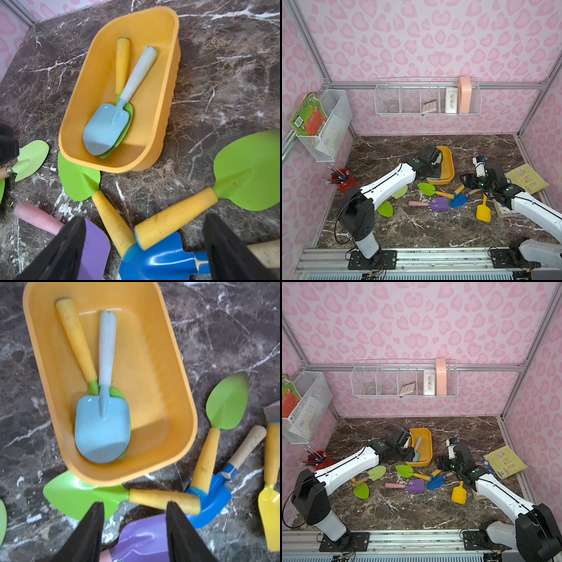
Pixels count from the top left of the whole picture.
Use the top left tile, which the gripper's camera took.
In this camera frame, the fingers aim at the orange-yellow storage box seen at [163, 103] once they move up.
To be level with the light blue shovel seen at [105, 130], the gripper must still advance 189 millimeters.
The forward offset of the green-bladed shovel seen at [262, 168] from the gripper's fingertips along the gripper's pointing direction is 90 millimeters.
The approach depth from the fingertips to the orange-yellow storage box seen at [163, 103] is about 136 millimeters.
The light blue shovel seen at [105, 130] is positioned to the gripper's left.
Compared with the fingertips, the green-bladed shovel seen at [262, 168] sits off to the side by 135 millimeters right.
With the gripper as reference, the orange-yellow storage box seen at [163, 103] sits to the right.
